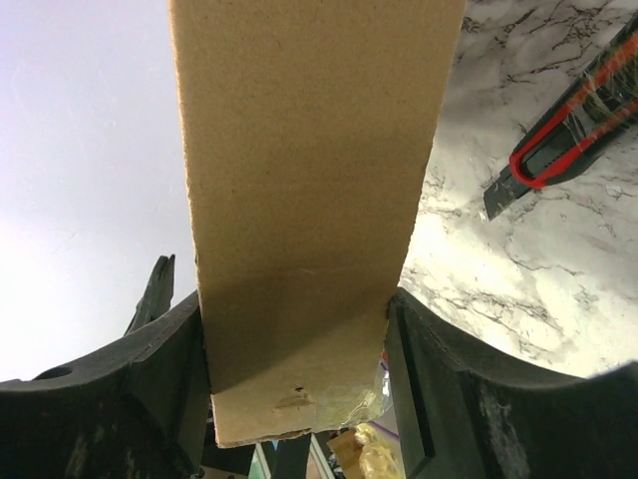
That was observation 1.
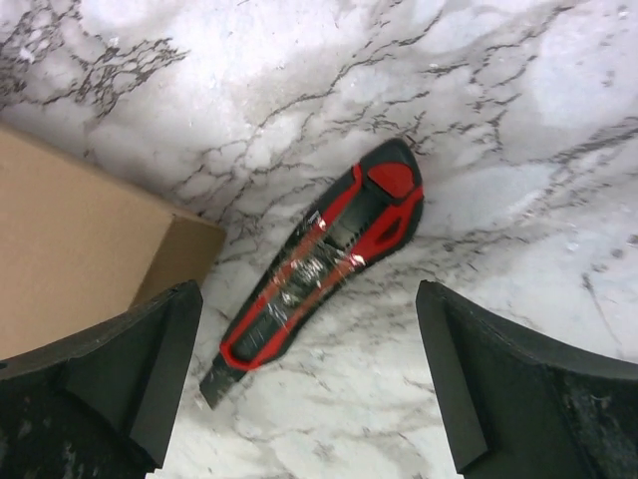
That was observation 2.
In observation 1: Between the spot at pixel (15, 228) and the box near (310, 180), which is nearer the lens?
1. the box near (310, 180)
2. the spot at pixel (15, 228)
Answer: 1
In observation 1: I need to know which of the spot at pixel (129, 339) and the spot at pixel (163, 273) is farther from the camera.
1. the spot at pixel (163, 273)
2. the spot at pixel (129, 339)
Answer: 1
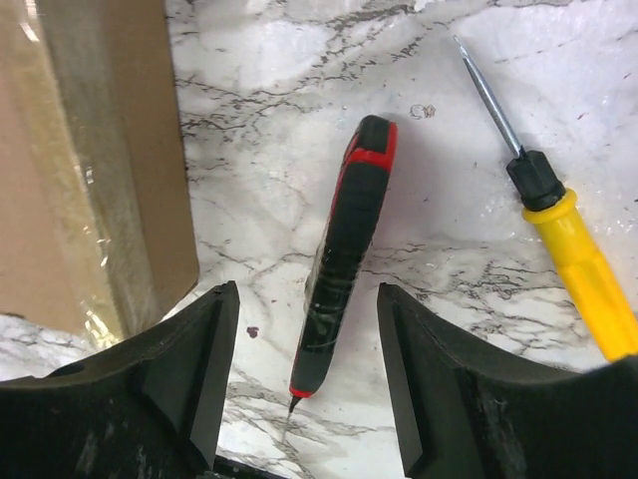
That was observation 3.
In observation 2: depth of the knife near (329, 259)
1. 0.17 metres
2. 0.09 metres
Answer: 1
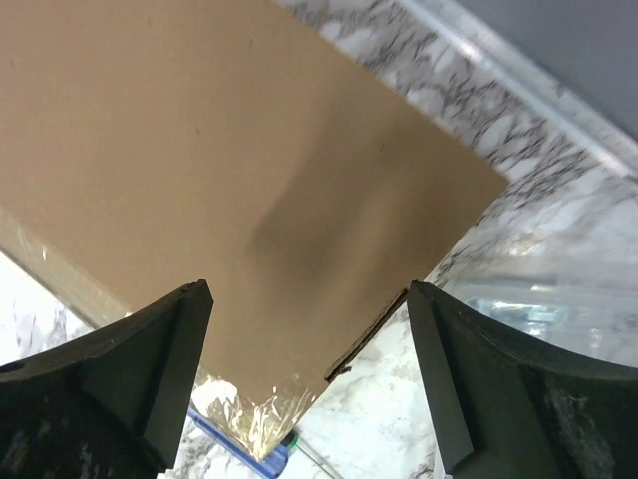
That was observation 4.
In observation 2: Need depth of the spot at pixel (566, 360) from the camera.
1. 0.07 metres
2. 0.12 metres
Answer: 1
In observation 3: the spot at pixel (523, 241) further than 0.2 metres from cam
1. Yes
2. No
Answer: 2
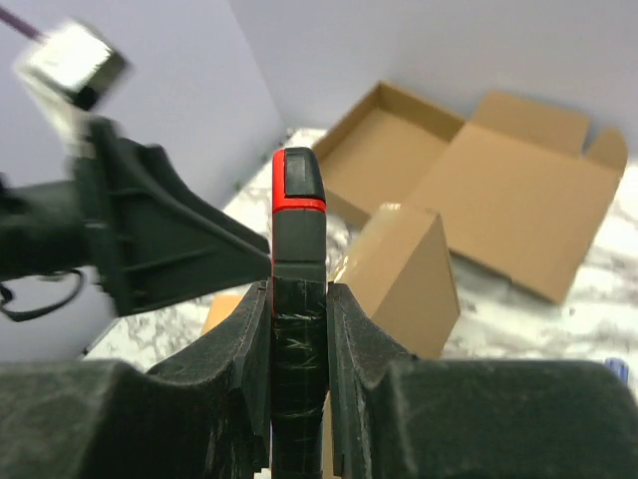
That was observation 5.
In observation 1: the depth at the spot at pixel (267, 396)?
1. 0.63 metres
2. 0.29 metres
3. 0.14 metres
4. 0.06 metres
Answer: 3
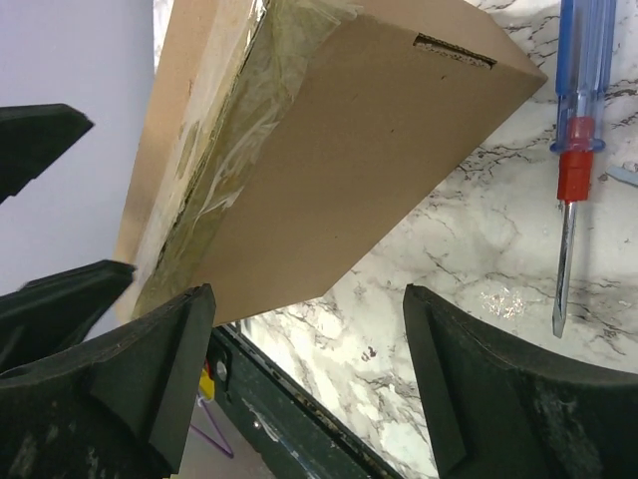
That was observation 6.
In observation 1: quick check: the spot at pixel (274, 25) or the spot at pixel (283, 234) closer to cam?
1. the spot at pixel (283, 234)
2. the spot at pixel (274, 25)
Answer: 2
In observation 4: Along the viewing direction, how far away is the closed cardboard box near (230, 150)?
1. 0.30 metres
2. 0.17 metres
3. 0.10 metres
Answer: 2
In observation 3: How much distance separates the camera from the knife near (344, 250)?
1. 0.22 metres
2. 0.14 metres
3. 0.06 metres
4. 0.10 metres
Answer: 2
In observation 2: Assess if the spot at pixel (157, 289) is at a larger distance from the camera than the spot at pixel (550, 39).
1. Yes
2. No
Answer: 1
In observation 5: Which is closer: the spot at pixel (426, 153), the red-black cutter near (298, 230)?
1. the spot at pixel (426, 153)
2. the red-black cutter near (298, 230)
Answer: 2
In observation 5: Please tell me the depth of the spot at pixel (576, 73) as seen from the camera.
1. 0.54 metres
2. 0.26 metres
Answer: 1
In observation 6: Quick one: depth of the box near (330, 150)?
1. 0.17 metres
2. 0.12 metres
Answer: 1
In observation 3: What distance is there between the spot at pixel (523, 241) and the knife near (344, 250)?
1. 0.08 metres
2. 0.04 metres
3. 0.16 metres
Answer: 1
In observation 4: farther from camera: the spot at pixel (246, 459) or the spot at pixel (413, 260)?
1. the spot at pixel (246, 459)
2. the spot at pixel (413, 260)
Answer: 1
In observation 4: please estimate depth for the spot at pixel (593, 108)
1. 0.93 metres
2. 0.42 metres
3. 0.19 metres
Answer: 3
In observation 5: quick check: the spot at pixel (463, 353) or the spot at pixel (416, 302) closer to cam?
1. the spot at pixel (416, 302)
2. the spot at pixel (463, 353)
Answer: 1
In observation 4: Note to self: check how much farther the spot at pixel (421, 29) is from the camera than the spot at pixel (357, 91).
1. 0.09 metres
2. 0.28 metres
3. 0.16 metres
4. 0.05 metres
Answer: 4
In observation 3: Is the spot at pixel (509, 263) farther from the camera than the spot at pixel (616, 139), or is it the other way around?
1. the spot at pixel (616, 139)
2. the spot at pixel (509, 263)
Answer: 2
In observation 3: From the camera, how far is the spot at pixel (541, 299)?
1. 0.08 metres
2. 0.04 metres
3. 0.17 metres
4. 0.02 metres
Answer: 3
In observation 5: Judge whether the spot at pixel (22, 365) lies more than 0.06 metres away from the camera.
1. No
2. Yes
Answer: 1
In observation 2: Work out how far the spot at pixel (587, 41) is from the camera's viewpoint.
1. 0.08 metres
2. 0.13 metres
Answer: 2
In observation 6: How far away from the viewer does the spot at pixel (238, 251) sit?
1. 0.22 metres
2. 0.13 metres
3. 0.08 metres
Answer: 1
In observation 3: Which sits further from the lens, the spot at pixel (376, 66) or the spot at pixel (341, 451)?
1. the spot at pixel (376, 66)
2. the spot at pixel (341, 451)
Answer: 2
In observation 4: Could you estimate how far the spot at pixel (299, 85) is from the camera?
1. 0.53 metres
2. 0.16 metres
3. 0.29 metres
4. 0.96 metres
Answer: 2
